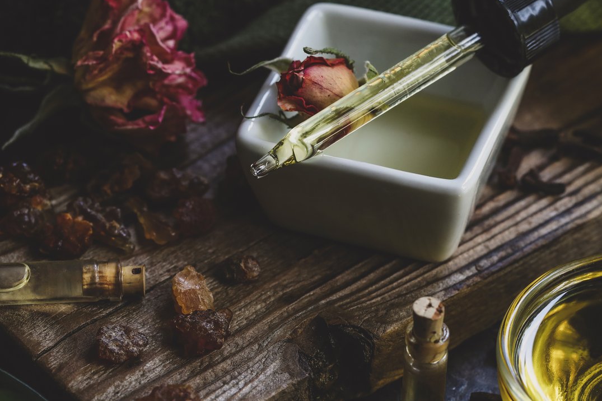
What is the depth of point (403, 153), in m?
0.401
